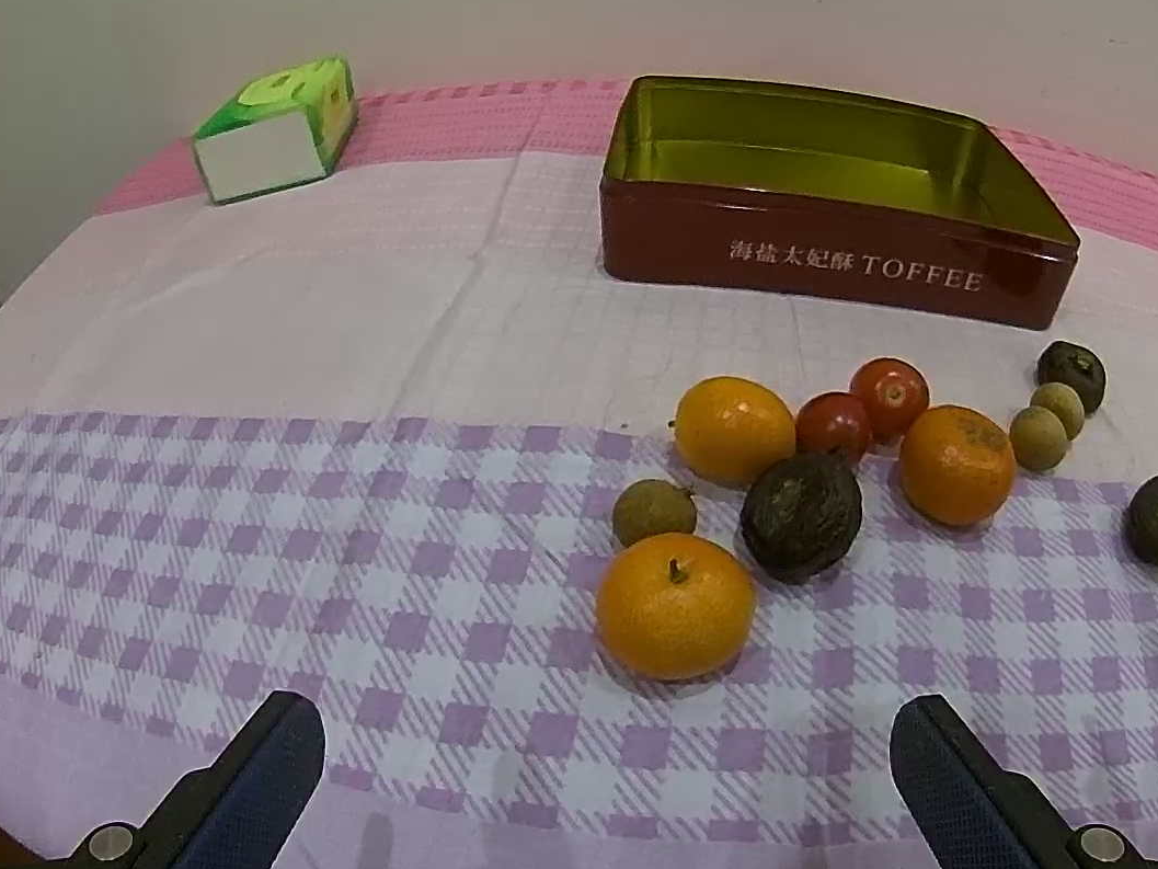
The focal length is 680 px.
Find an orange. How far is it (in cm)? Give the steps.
Position in the image: (672, 601)
Edge pixels: (596, 606), (754, 606)
Apparent size = 754 − 596 = 158 px
Real size ≈ 4.1 cm
Depth = focal length × real size ÷ apparent size = 680 × 4.1 ÷ 158 = 17.6 cm
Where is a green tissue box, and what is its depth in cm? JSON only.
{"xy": [283, 130], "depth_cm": 37.1}
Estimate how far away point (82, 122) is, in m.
0.506
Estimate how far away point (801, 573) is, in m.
0.191
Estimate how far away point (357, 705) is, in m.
0.179
